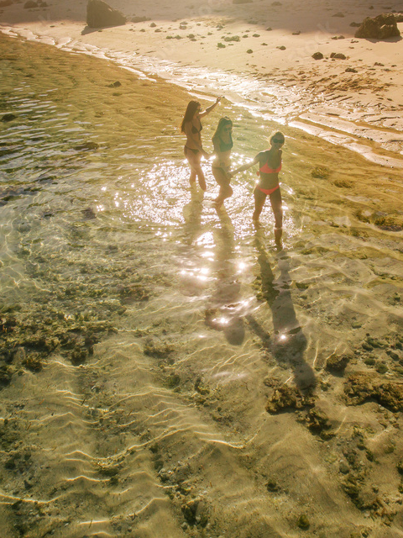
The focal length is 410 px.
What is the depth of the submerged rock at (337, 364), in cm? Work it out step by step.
Endpoints: (326, 361), (349, 361)
Physical size ≈ 25.1 cm
Apparent size = 349 − 326 = 23 px
Depth = focal length × physical size ÷ apparent size = 410 × 25.1 ÷ 23 = 447.4 cm
